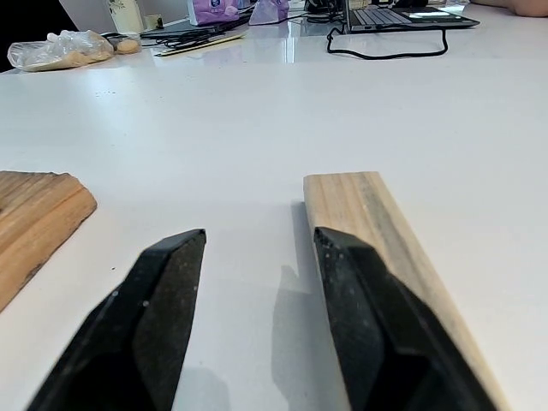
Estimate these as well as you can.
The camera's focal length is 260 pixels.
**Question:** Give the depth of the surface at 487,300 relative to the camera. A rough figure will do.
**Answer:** Around 114 mm.

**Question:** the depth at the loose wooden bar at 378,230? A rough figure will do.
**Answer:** Around 124 mm.

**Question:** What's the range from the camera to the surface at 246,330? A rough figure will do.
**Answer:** Around 113 mm.

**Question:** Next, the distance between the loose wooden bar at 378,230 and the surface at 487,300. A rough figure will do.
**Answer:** Around 55 mm.

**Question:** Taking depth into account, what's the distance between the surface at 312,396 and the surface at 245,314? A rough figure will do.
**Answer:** Around 42 mm.

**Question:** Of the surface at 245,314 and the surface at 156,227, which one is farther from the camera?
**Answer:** The surface at 156,227.

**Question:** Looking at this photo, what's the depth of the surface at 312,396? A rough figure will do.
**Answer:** Around 93 mm.

